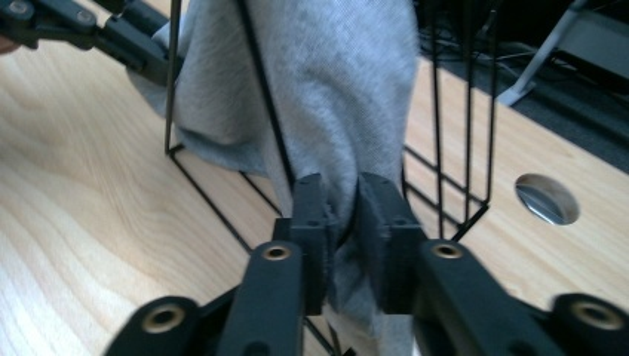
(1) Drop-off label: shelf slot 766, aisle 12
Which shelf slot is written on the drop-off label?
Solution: Slot 766
(2) How far is the point at [261, 264] from the cloth at pixel [349, 95]? Answer in meters.
Solution: 0.072 metres
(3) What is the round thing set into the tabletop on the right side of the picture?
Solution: A hole in the desk
(4) Would you say the cloth at pixel [349, 95] sits under 0.049 metres away from the camera?
Solution: no
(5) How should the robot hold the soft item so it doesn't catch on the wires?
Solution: Grip it firmly and lift slowly
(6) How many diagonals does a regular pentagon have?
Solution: A regular pentagon has five diagonals.
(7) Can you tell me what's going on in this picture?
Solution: Black gripper jaws are holding a piece of grey fabric by a black wire frame on a light wooden table.
